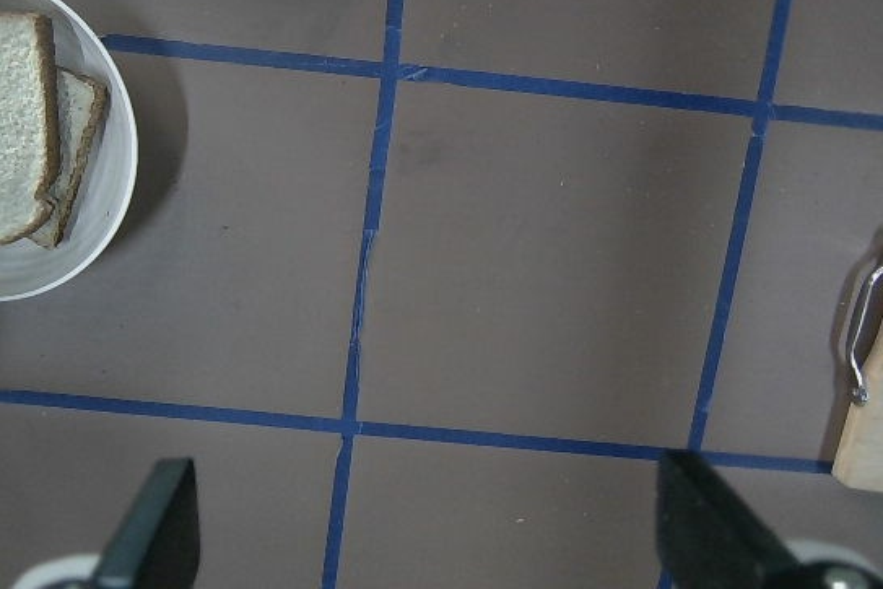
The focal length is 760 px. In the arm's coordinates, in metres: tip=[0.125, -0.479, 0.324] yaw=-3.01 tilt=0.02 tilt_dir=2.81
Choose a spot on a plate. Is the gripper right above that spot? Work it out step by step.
Plate: pixel (17, 270)
Where the gripper would land: (377, 227)
Error right in the image ~ -0.225 m
Error up in the image ~ -0.018 m
Image right, in the arm's axes = (cos(yaw), sin(yaw)) = (cos(-3.01), sin(-3.01)) = (-0.991, -0.131)
Image up, in the arm's axes = (-sin(yaw), cos(yaw)) = (0.131, -0.991)
Move = error right * image right + error up * image up = -0.225 * (-0.991, -0.131) + (-0.018) * (0.131, -0.991) = (0.221, 0.047) m
Target = tip + move = (0.125, -0.479) + (0.221, 0.047) = (0.346, -0.432) m
Distance to move = sqrt(0.221**2 + 0.047**2) = 0.226 m
Lined up (within 0.02 m)? 0.226 >= 0.02, so no
